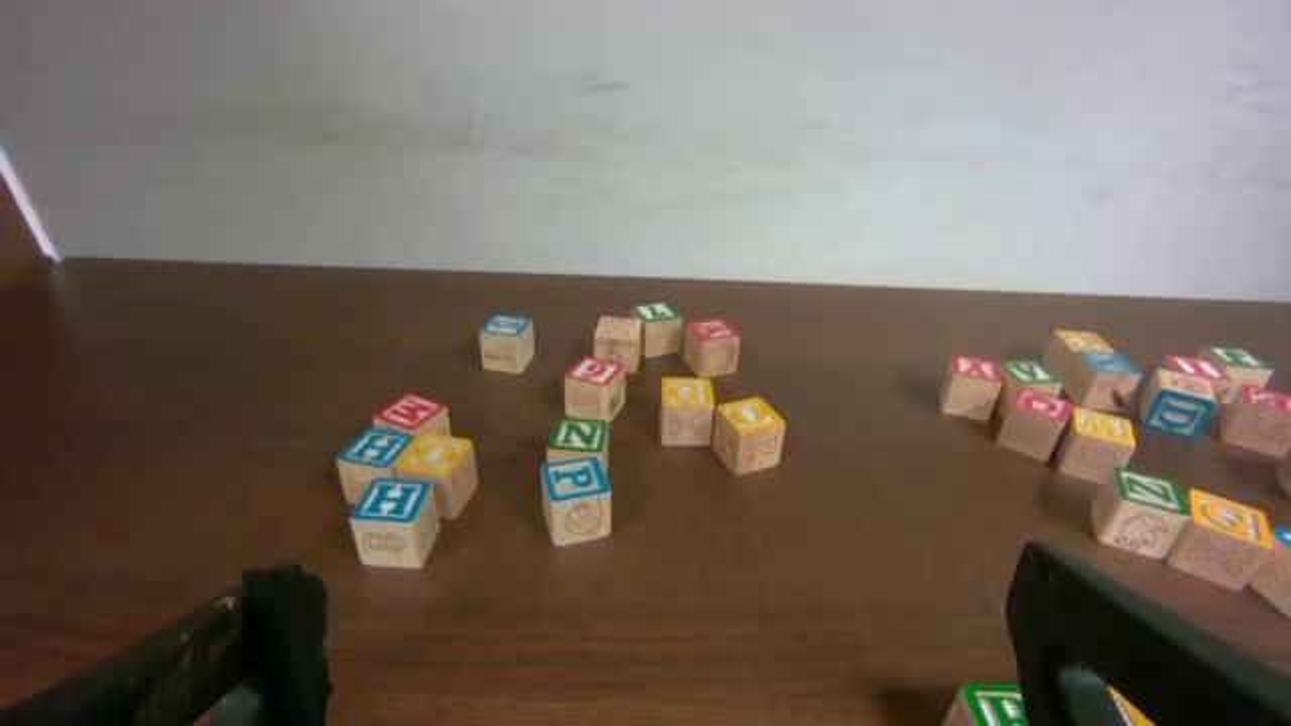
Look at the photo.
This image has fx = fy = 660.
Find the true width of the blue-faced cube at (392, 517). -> ~1.6 in
